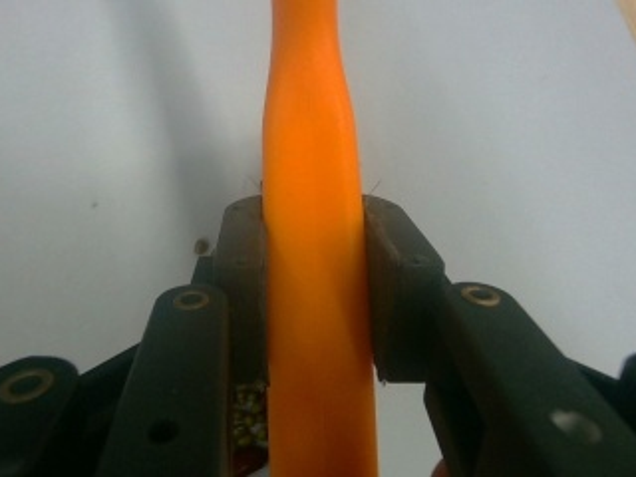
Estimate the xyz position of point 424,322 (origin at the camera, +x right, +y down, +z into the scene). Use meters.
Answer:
(0.019, 0.015, 0.080)

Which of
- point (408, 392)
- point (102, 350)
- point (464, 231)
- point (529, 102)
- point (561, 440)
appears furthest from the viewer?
point (529, 102)

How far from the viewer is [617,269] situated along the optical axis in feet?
0.70

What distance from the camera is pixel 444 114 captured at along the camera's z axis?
202 millimetres

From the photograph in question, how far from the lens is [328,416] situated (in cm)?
8.3

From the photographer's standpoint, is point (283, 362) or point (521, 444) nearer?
point (521, 444)

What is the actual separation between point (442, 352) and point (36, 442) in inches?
2.39

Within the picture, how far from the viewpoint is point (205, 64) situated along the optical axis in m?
0.17

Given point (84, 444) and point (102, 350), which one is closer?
point (84, 444)

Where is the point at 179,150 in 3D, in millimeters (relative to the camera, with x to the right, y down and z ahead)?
(-51, -33, 156)

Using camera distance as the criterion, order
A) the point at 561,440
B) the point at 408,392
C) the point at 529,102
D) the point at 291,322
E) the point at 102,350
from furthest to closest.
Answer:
the point at 529,102 → the point at 408,392 → the point at 102,350 → the point at 291,322 → the point at 561,440

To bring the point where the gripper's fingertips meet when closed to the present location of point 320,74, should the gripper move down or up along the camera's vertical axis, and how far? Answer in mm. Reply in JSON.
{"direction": "up", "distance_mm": 39}

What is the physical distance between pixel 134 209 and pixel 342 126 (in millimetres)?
91

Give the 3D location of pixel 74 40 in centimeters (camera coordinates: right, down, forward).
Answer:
(-9.1, -7.4, 15.3)

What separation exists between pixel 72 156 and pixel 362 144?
11.2 centimetres

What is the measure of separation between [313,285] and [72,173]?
4.17 inches

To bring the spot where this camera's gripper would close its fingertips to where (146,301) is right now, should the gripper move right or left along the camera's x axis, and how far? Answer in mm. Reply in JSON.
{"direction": "left", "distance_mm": 55}

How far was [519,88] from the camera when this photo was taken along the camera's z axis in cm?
22.2

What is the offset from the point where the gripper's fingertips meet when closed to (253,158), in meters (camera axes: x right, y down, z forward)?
(-0.023, -0.037, 0.052)

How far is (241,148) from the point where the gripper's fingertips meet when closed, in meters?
0.07

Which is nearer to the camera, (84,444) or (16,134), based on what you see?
(84,444)

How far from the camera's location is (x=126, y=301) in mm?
137

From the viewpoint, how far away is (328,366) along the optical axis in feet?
0.27

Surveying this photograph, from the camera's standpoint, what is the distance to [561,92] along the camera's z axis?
0.23m

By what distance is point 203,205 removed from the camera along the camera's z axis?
0.15 metres

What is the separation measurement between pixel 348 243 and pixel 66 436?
58mm

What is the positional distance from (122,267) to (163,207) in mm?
25
